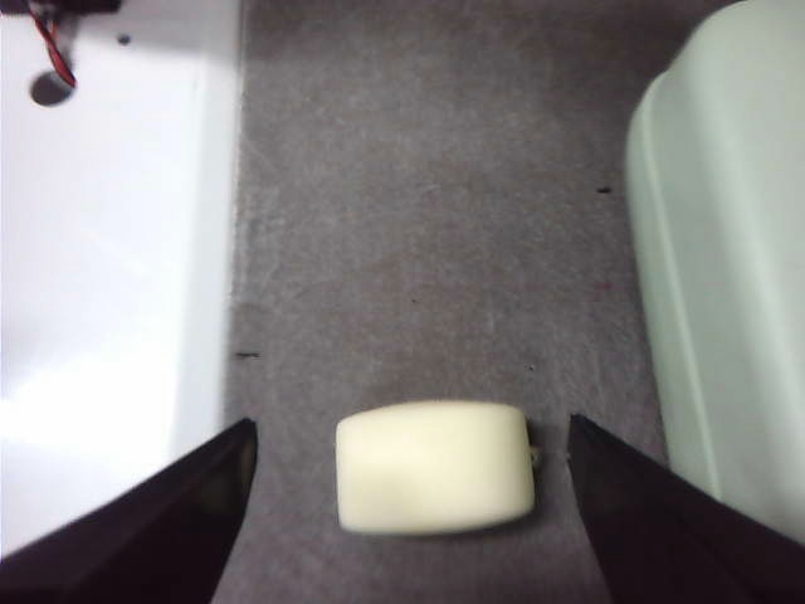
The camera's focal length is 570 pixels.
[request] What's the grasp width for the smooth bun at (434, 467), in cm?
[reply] around 3.7 cm
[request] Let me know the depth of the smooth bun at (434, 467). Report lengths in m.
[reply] around 0.162 m
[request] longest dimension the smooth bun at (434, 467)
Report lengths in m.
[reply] around 0.061 m
